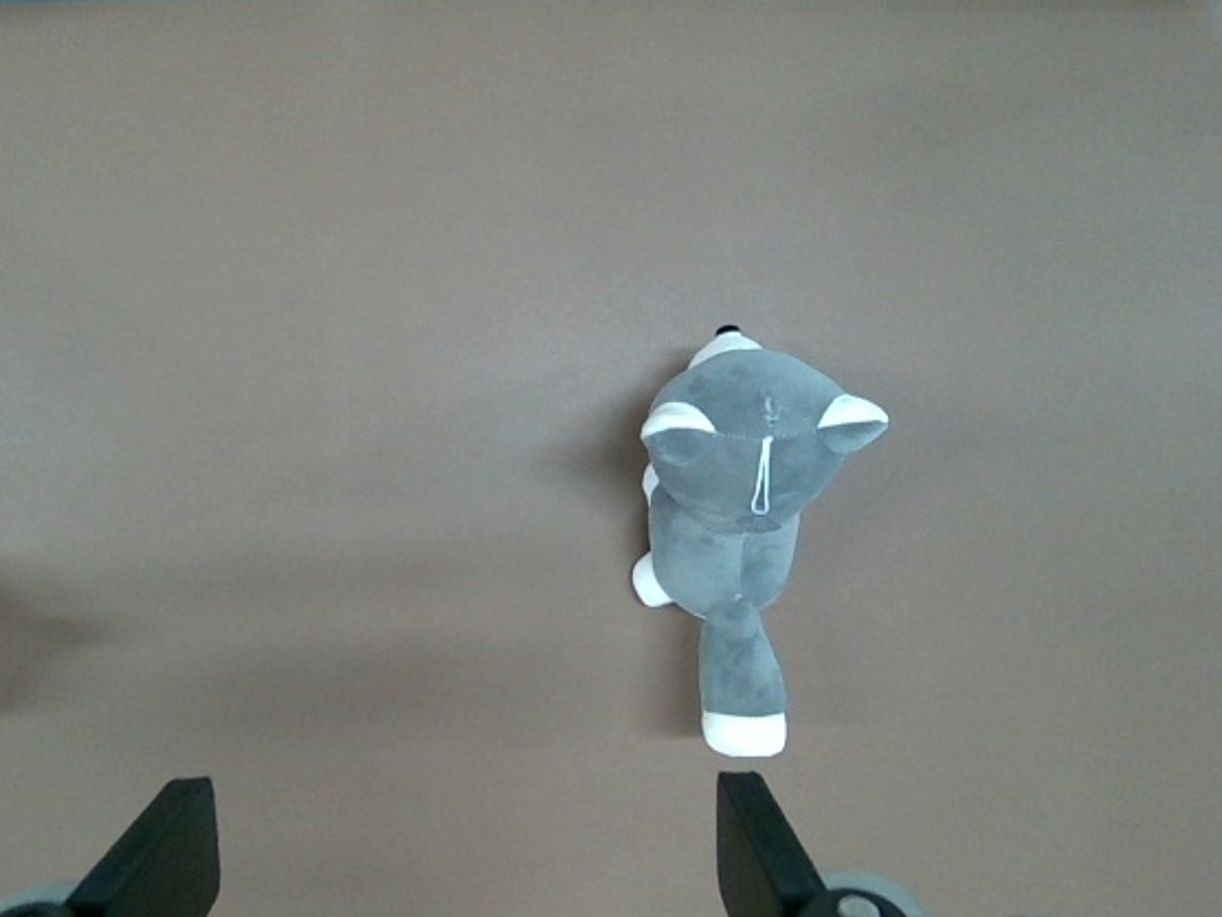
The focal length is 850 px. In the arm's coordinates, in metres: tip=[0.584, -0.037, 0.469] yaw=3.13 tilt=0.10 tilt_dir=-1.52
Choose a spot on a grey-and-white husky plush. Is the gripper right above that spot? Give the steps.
Grey-and-white husky plush: at (750, 432)
Spot straight below the gripper: (508, 546)
Gap right in the image: about 0.141 m
Gap up in the image: about 0.079 m
Image right, in the arm's axes = (cos(yaw), sin(yaw)) = (cos(3.13), sin(3.13)) = (-1.000, 0.012)
Image up, in the arm's axes = (-sin(yaw), cos(yaw)) = (-0.012, -1.000)
Move = gap right * image right + gap up * image up = 0.141 * (-1.000, 0.012) + 0.079 * (-0.012, -1.000) = (-0.142, -0.077) m
Target = tip + move = (0.584, -0.037) + (-0.142, -0.077) = (0.442, -0.114) m
Distance to move = sqrt((-0.142)^2 + (-0.077)^2) = 0.162 m
Lined up (within 0.02 m)? 0.162 >= 0.02, so no
